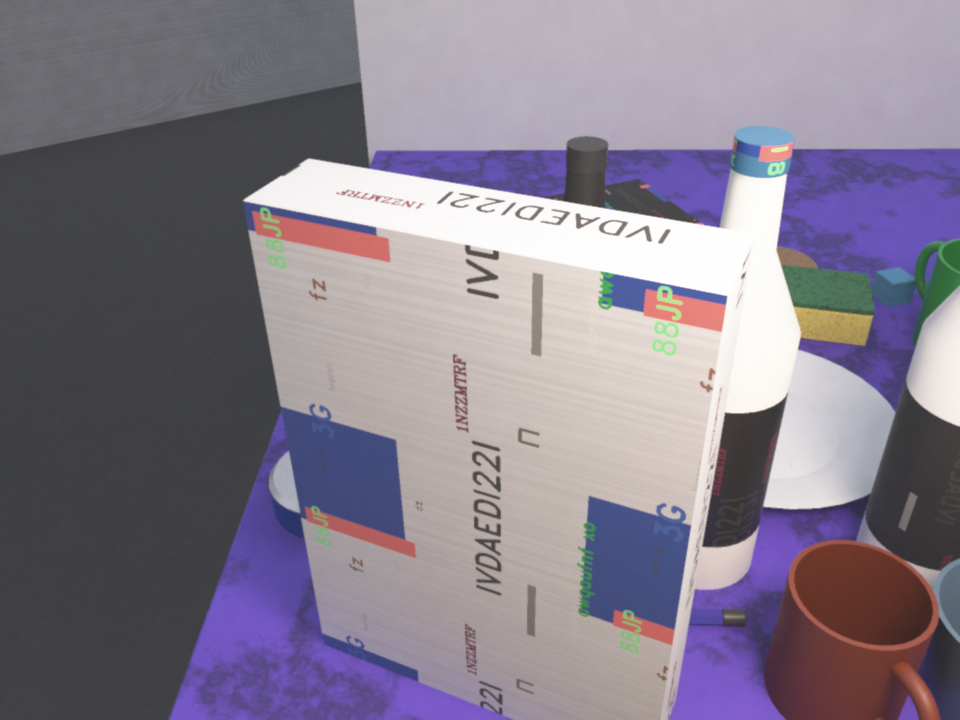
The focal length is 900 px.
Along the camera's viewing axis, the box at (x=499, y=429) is forty centimetres out.
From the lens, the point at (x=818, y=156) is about one hundred twenty-two centimetres away.
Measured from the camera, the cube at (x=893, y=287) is eighty-eight centimetres away.
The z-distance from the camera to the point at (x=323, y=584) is fifty-three centimetres.
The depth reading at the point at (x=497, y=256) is thirty-five centimetres.
